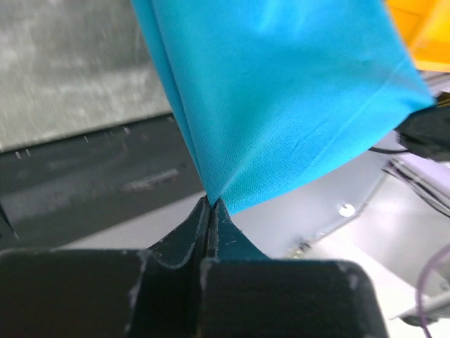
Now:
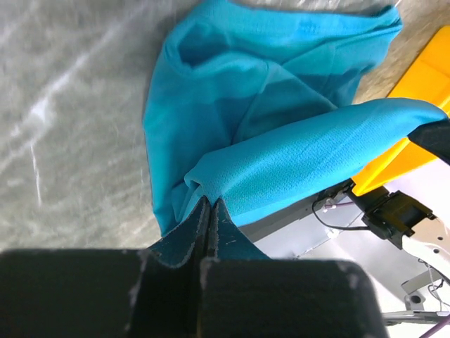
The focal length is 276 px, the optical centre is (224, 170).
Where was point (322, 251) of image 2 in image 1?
[332, 245]
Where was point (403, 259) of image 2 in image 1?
[430, 243]
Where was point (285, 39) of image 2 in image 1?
out of view
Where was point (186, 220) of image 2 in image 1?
on the gripper
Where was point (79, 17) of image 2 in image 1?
out of view
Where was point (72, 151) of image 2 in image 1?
out of view
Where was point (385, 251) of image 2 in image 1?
[406, 236]
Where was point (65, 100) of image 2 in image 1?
out of view
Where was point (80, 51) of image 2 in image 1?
out of view
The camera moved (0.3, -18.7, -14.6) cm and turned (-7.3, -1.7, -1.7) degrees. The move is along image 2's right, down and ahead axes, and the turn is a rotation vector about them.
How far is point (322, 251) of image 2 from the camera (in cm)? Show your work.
Same point in image 1: (332, 245)
Lens distortion: small
Without the rotation = (332, 245) rotated by (7.3, 1.7, 1.7) degrees = (337, 212)
Parallax in y = 212 - 251 = -39 px
Pixels from centre = 212 - 170 = 42 px
Depth = (focal length * move down - pixels from centre * move ahead) / parallax = (276 * (-18.7) - 42 * (-14.6)) / (-39) = (-5161.2 - (-613.2)) / (-39) = -4548 / (-39) = 116.6 cm
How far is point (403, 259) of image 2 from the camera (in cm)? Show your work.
Same point in image 1: (430, 243)
Lens distortion: small
Without the rotation = (430, 243) rotated by (7.3, 1.7, 1.7) degrees = (436, 214)
Parallax in y = 214 - 259 = -45 px
Pixels from centre = 214 - 170 = 44 px
Depth = (focal length * move down - pixels from centre * move ahead) / parallax = (276 * (-18.7) - 44 * (-14.6)) / (-45) = (-5161.2 - (-642.4)) / (-45) = -4518.8 / (-45) = 100.4 cm
